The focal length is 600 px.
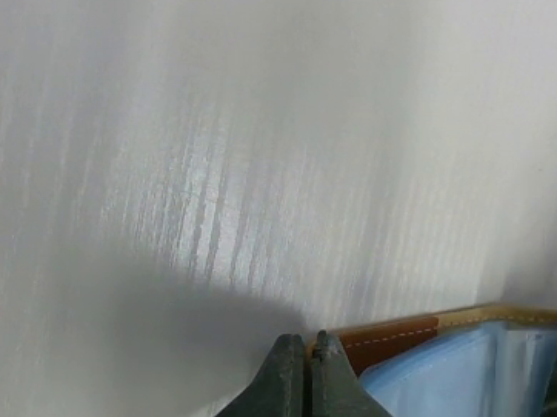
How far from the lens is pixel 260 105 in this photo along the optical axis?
0.135 metres

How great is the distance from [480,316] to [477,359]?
0.015 meters

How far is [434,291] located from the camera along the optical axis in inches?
6.60

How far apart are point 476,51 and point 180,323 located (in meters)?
0.103

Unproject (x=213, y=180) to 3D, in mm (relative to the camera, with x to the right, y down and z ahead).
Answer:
(-14, -6, 133)

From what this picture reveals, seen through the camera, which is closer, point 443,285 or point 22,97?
point 22,97

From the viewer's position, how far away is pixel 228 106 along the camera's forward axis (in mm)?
132

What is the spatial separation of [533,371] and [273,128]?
0.107 meters

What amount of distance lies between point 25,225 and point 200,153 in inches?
1.49

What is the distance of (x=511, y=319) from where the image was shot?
180mm

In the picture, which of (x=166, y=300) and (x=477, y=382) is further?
(x=477, y=382)

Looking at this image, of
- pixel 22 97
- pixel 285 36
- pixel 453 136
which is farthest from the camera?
pixel 453 136

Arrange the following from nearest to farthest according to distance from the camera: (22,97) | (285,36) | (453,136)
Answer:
(22,97), (285,36), (453,136)

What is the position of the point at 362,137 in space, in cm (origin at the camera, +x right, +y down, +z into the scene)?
(2.1, -1.7, 14.8)

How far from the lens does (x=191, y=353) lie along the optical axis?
13.6 cm

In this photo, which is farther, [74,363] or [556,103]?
[556,103]

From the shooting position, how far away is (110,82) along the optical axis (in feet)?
0.395

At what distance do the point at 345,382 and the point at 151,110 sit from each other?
66 millimetres

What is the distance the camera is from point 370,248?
0.155 metres

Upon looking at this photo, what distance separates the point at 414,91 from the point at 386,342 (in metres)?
0.065

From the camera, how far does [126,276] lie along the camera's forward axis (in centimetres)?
12.7

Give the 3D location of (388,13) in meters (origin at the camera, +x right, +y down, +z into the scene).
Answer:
(0.026, -0.046, 0.147)

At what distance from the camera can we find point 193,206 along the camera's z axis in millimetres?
132
